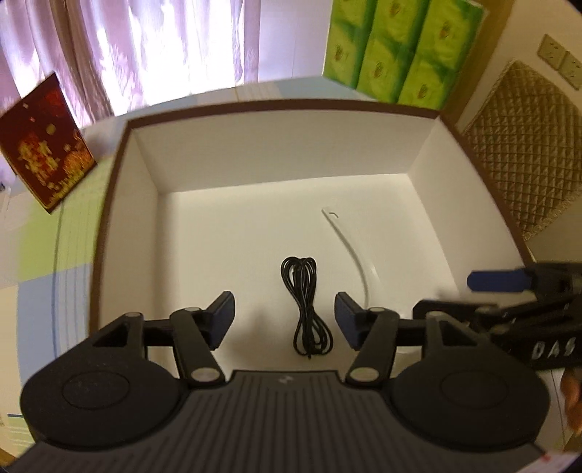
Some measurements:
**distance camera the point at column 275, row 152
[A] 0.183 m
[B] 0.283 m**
B

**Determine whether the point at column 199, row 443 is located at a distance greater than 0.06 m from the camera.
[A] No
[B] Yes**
A

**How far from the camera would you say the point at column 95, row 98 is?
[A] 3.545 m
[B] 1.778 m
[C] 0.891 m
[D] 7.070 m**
C

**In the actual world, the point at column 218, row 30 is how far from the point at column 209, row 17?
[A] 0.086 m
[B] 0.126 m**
A

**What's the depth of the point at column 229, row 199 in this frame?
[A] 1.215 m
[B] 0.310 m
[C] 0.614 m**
B

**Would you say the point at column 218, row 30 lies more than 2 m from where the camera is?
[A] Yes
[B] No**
B

